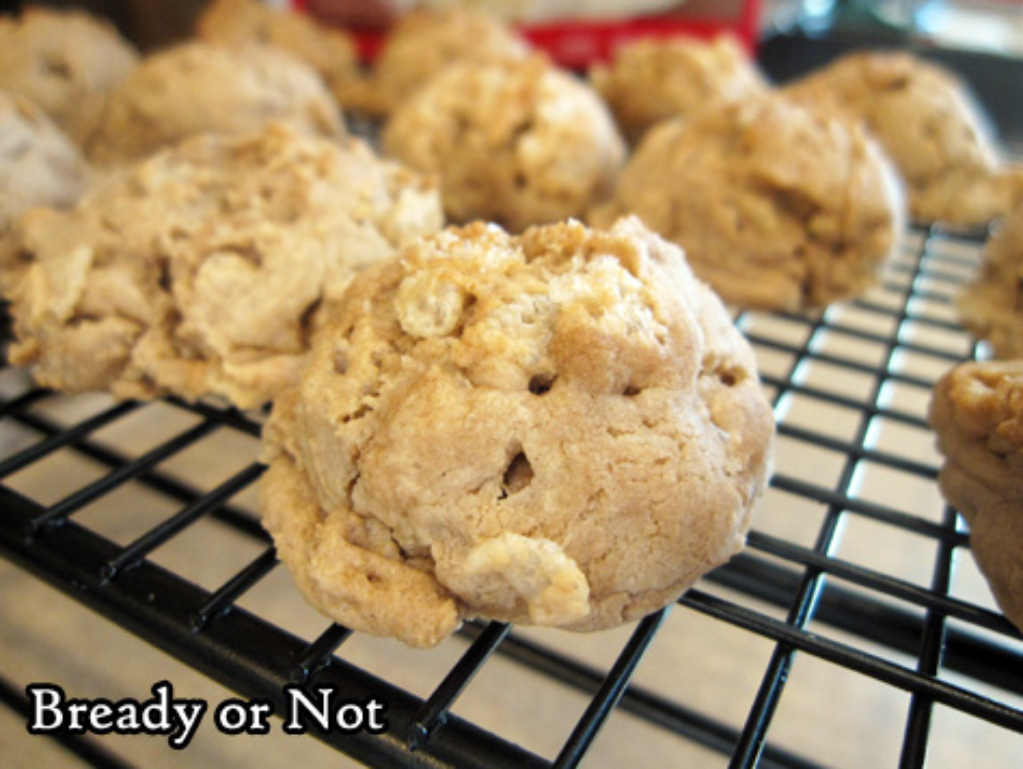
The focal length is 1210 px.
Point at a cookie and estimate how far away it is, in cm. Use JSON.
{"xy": [516, 435], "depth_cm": 12.9}
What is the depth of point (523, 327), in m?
0.132
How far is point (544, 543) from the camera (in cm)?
12.6
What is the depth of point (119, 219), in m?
0.174
